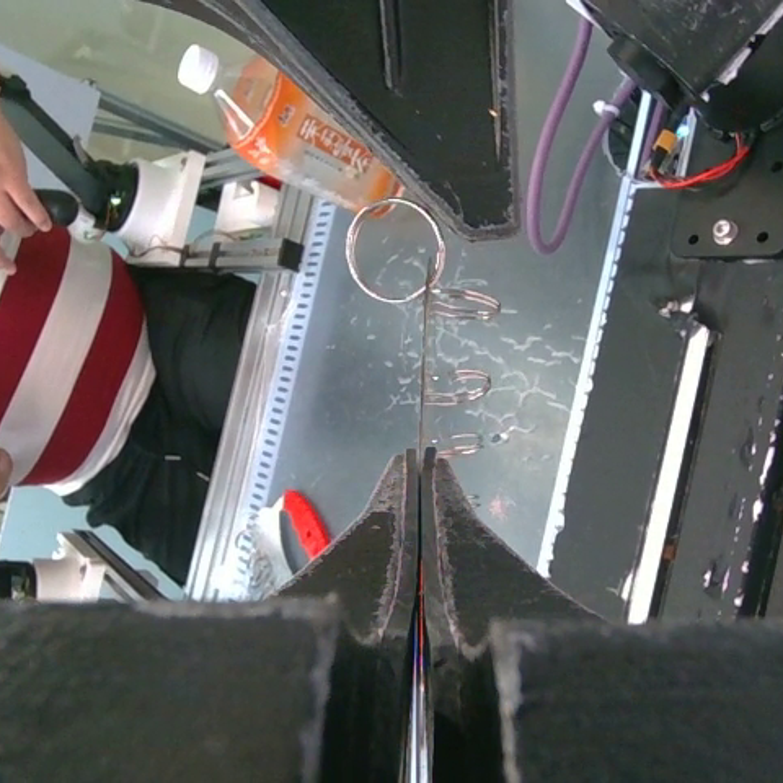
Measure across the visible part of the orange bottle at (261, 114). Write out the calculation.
Real size ≈ 17.8 cm
Opposite edges: (188, 49), (365, 206)
Size in pixels = √((365 − 188)² + (206 − 49)²) = 237 px
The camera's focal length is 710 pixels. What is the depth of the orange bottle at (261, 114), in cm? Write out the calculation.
Depth = focal length × real size ÷ size in pixels = 710 × 17.8 ÷ 237 = 53.3 cm
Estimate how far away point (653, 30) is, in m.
0.31
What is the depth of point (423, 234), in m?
0.59
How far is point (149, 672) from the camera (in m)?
0.03
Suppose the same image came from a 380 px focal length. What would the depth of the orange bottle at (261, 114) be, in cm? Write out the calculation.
Depth = focal length × real size ÷ size in pixels = 380 × 17.8 ÷ 237 = 28.5 cm
